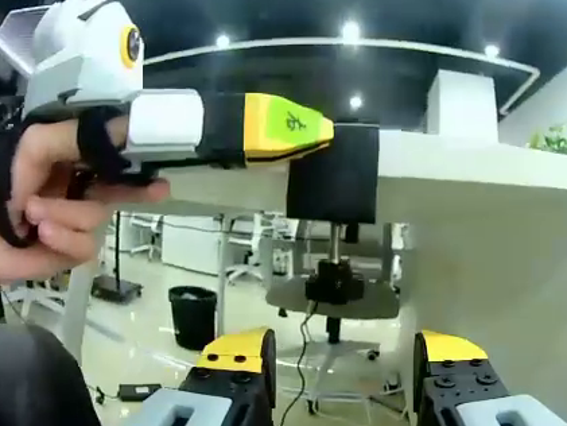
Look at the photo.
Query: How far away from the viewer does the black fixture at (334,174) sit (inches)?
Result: 5.9in.
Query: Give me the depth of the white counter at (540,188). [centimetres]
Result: 12.2cm.
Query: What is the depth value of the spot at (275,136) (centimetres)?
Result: 12.2cm.
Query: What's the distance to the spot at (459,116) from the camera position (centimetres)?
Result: 259.9cm.
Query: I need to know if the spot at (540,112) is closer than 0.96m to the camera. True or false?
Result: False.
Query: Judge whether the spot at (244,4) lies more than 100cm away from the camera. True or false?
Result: True.
